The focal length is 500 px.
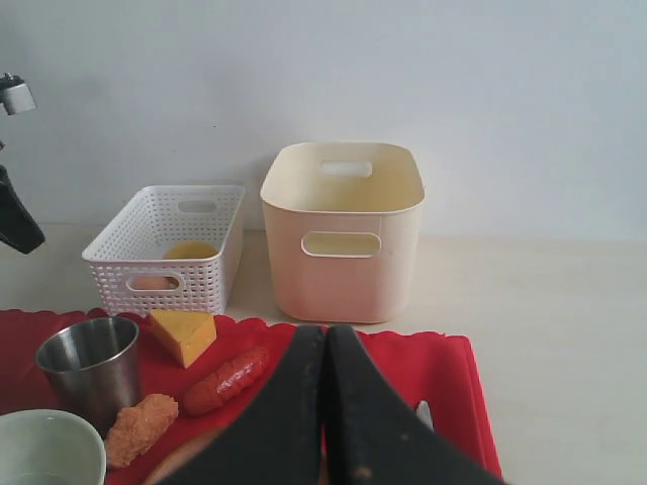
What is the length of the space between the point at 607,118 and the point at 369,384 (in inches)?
26.90

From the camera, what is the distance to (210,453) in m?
0.067

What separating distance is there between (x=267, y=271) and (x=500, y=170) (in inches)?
13.82

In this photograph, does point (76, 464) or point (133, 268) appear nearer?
point (76, 464)

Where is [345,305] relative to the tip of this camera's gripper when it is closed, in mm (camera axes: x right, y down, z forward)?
(25, 57, 423)

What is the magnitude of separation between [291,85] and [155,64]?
187 millimetres

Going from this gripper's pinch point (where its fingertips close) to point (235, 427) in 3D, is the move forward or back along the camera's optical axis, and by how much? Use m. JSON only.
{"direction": "back", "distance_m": 0.045}

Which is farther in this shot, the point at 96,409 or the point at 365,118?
the point at 365,118

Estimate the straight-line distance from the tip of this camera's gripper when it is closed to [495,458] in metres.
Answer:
0.340

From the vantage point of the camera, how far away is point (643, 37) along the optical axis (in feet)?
1.962

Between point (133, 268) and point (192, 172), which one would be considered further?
point (192, 172)

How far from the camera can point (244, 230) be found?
77.3cm

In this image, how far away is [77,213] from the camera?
80.5cm

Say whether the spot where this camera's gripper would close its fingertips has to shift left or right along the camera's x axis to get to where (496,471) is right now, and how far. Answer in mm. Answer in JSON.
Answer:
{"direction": "right", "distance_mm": 132}

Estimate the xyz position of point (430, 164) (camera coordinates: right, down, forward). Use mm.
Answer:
(153, -83, 702)

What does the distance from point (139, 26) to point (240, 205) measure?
0.268 meters

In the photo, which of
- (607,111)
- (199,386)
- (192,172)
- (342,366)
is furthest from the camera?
(192,172)

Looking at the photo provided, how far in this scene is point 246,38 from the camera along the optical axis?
650 mm

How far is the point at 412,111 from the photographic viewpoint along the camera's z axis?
67.0 cm

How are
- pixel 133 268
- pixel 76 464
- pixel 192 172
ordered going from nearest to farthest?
pixel 76 464 < pixel 133 268 < pixel 192 172

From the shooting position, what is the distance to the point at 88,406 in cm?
38.6

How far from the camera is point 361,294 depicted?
1.752 ft

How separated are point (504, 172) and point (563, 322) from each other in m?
0.228

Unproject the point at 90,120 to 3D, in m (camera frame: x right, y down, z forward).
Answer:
(-0.334, -0.148, 0.728)

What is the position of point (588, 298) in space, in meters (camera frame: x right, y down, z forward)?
(0.319, 0.090, 0.601)

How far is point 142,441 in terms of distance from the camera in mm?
390
